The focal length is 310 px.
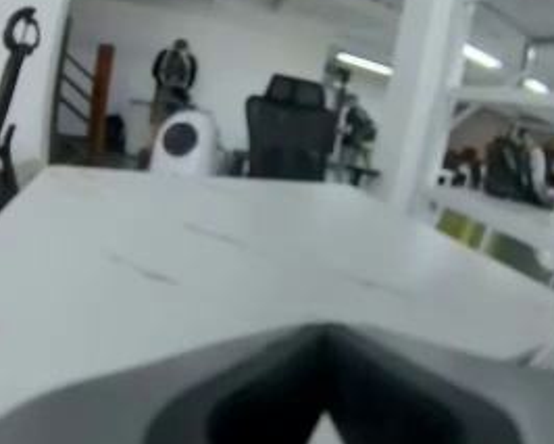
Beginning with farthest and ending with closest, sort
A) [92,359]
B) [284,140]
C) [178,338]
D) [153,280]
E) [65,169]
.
[284,140] > [65,169] > [153,280] > [178,338] > [92,359]

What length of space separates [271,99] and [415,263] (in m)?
1.30

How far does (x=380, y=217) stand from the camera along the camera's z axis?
60.5 cm

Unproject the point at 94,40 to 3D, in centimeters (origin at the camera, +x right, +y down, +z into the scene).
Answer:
(-236.9, -217.2, 331.6)

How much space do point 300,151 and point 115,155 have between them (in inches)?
117.25

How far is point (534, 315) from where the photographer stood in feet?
1.04

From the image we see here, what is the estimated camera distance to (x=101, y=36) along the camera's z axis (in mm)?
3320

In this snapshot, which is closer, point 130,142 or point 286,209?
point 286,209

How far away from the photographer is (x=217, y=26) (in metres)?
3.67

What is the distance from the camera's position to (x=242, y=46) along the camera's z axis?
12.718 ft

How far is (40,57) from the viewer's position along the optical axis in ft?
4.68

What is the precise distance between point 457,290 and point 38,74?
2124mm

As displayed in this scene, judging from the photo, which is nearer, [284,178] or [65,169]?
[65,169]

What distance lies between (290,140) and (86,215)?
128.0cm

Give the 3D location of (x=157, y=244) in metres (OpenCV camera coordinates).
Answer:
(-0.141, 0.029, 0.369)

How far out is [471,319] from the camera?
305 millimetres

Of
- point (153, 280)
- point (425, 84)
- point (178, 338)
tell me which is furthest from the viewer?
point (425, 84)

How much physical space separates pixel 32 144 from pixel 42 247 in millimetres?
1774

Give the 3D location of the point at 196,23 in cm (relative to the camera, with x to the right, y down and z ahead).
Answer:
(-112.3, -254.5, 359.2)

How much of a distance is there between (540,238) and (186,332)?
3.138 ft

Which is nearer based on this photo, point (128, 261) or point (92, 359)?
point (92, 359)

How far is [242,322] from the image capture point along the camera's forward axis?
27.1 centimetres

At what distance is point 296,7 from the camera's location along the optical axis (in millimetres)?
3631
